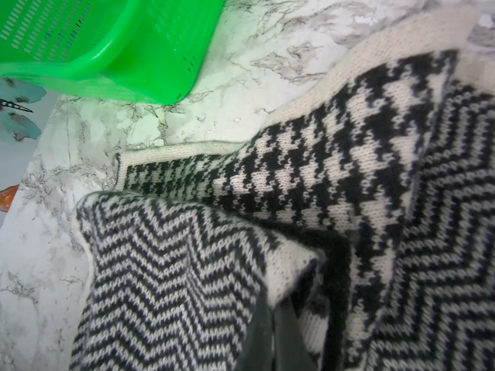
**To set a sponge in the opposite half of the image from the part of the cloth at pixel <384, 210>, should the robot put it in the left or right half?**
left

**Is it false that the basket at pixel <114, 49> sits right of the photo's centre?**
yes

